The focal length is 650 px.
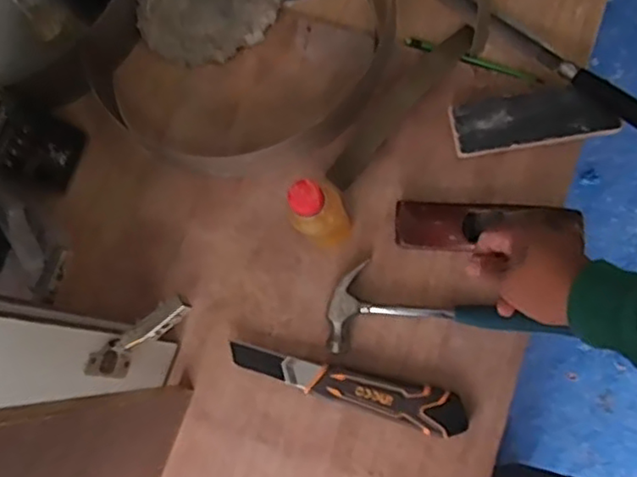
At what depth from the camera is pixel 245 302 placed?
28.33 inches

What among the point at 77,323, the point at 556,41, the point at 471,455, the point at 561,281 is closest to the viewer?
the point at 561,281

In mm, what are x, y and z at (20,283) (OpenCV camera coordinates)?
(-299, 44, 664)

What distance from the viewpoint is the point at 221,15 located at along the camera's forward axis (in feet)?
2.500

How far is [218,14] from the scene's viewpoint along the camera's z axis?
76.2 cm

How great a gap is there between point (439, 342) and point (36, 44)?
545 mm

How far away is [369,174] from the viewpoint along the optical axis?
0.720 meters

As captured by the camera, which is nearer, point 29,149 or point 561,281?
point 561,281

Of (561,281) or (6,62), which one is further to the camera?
(6,62)

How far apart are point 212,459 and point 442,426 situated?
0.243 metres

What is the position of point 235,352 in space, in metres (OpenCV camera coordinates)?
(-0.088, 0.120, 0.695)

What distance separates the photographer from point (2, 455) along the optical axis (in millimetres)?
400

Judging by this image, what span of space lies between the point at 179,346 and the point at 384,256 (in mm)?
243

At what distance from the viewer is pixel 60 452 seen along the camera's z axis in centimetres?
47.2

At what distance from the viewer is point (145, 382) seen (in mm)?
680

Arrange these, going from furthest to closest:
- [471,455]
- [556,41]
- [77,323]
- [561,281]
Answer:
[556,41], [471,455], [77,323], [561,281]

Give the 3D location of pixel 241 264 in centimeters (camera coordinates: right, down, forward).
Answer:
(-8.5, 2.8, 72.6)

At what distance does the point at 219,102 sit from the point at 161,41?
0.347ft

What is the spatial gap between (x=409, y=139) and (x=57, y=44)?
0.410 metres

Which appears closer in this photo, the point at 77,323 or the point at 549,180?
the point at 77,323

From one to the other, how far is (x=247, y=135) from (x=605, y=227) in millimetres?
836

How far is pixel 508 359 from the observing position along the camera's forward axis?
0.670m

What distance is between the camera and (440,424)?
2.142ft
